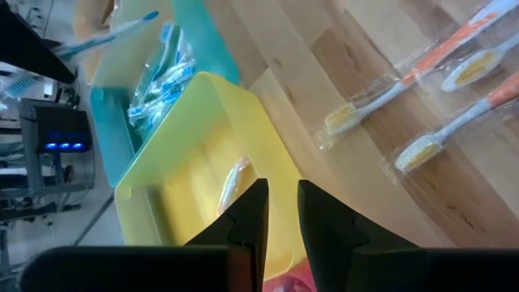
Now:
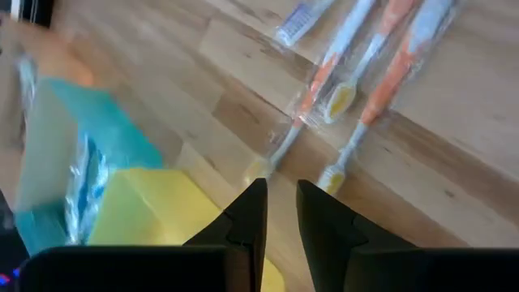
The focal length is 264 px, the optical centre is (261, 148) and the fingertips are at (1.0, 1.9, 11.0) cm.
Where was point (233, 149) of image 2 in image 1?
[320, 89]
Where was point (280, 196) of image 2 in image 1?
[356, 152]
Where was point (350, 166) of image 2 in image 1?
[448, 142]
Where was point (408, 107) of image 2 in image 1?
out of view
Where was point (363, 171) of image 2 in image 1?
[460, 151]
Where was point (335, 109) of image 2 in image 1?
[460, 77]
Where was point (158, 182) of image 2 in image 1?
[234, 99]
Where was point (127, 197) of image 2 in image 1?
[207, 99]
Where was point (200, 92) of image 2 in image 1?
[304, 20]
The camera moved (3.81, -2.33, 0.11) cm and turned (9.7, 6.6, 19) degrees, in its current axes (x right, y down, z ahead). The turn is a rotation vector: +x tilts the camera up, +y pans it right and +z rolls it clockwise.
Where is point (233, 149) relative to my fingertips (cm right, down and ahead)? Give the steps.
In image 1: (320, 89)
Lens distortion: small
With the camera's turn undone = (320, 89) rotated by (-9.7, -6.6, -19) degrees = (274, 124)
Parallax in x = 274 - 233 = 41 px
Pixels from centre = 274 - 261 = 13 px
Depth = (focal length * move right - pixels from centre * move ahead) / parallax = (264 * 3.81 - 13 * 0.11) / 41 = (1005.84 - 1.43) / 41 = 1004.41 / 41 = 24.5 cm
Right of the camera = (x - centre x) * depth / focal length = (233 - 261) * 24.5 / 264 = -2.6 cm
Down from the camera = (y - centre y) * depth / focal length = (149 - 148) * 24.5 / 264 = 0.1 cm
From the fingertips = (right, down, depth) - fingertips = (-2.6, 0.1, 24.5) - (1.0, 1.9, 11.0) = (-3.6, -1.8, 13.5) cm
Is that point where the fingertips would close? no
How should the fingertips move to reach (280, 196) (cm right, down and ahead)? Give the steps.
In image 1: (356, 152)
Lens distortion: small
With the camera's turn undone = (356, 152) rotated by (-9.7, -6.6, -19) degrees = (327, 170)
Parallax in x = 327 - 280 = 47 px
Pixels from centre = 327 - 261 = 66 px
Depth = (focal length * move right - pixels from centre * move ahead) / parallax = (264 * 3.81 - 66 * 0.11) / 47 = (1005.84 - 7.26) / 47 = 998.58 / 47 = 21.2 cm
Right of the camera = (x - centre x) * depth / focal length = (280 - 261) * 21.2 / 264 = 1.5 cm
Down from the camera = (y - centre y) * depth / focal length = (196 - 148) * 21.2 / 264 = 3.9 cm
From the fingertips = (right, down, depth) - fingertips = (1.5, 3.9, 21.2) - (1.0, 1.9, 11.0) = (0.5, 2.0, 10.2) cm
Is that point where the fingertips would close? no
